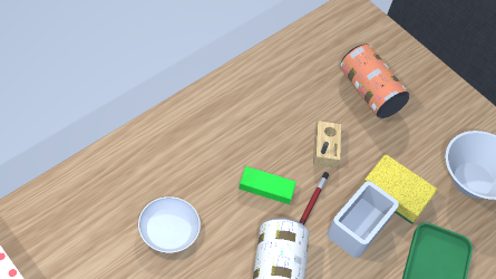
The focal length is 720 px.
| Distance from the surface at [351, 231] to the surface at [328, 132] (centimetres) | 20.6 |
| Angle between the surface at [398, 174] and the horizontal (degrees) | 0 |
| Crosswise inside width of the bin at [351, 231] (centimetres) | 4.8 |
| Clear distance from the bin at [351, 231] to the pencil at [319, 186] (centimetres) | 3.7 |
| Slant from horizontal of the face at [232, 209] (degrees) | 0 |
